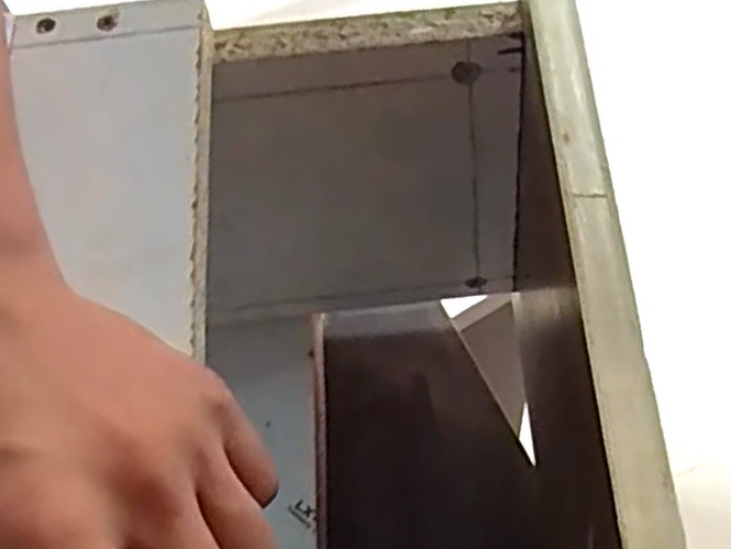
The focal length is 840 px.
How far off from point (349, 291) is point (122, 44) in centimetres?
20.8

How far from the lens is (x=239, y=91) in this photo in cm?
37.1

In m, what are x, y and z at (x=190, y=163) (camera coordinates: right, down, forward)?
(-0.060, -0.037, 0.312)

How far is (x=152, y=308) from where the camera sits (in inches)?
10.80

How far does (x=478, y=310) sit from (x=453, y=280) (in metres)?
0.314

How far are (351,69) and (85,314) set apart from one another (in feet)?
0.570

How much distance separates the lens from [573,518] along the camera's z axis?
458 mm

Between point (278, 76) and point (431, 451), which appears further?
point (431, 451)

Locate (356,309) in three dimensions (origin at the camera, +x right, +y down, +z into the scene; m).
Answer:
(-0.004, 0.023, 0.541)

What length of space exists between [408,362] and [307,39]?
0.224m

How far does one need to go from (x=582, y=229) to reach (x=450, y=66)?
0.391 ft

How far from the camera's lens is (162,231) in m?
0.293

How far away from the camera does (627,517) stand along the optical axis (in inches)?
8.62

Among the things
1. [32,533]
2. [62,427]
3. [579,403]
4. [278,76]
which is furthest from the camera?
[579,403]

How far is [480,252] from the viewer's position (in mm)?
475

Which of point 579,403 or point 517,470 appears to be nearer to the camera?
point 517,470

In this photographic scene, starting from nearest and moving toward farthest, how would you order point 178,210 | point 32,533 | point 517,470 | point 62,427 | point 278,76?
point 32,533 → point 62,427 → point 178,210 → point 278,76 → point 517,470

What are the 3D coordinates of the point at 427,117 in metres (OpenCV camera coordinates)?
(0.029, -0.069, 0.389)

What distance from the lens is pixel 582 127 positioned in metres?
0.298

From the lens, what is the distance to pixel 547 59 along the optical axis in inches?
12.28

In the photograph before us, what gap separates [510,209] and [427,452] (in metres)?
0.155

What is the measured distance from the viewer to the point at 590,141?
294 millimetres

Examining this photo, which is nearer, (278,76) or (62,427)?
(62,427)
